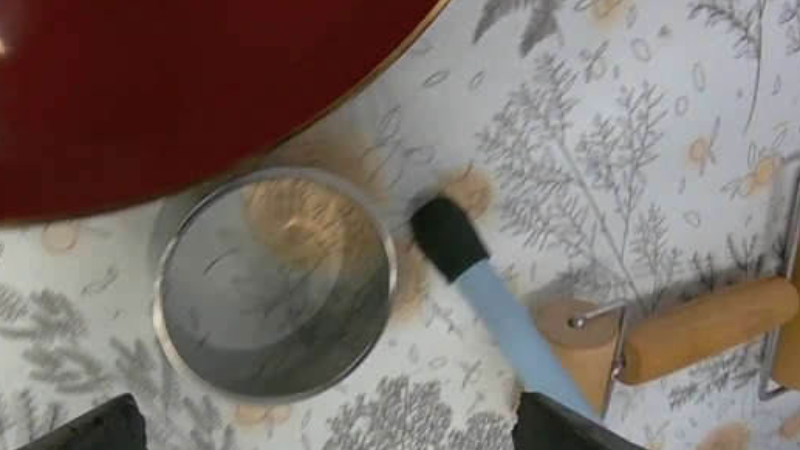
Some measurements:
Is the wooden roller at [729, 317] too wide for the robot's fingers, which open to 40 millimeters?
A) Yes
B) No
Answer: B)
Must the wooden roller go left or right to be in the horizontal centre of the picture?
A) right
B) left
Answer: B)
